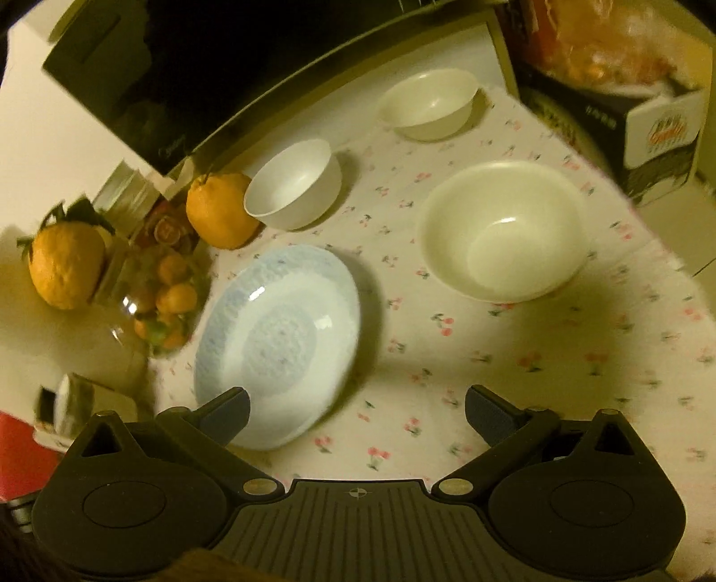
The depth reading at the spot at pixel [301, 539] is 42mm.
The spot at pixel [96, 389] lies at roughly 282mm from the camera.
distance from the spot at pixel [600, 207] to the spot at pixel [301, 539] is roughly 265mm
